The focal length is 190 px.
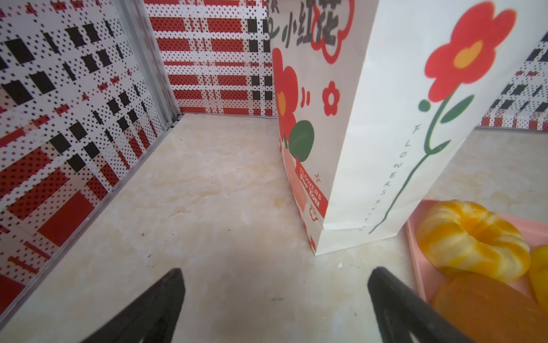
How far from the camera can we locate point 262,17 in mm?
377

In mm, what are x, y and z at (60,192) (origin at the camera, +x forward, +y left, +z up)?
(276, 314, -30)

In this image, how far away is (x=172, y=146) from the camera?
376 mm

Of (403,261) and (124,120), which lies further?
(124,120)

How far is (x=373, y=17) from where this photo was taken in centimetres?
8.3

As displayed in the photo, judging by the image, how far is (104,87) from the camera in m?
0.33

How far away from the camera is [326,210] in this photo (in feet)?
0.55

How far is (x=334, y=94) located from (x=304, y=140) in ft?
0.20

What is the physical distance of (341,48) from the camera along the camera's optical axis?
10.7 centimetres

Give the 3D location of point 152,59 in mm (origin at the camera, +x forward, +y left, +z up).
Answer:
(401, 263, 215)

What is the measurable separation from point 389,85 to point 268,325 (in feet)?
0.68

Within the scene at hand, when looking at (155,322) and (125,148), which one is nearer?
(155,322)

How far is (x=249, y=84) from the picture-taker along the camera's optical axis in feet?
1.52

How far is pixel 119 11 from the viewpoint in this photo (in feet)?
1.13

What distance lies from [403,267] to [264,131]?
32.1cm

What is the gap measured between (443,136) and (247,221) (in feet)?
0.72

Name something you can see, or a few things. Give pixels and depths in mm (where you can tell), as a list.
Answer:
- bag (370, 133): 120 mm
- ring bun (471, 241)

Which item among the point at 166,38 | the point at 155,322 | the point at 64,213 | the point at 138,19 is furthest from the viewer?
the point at 166,38
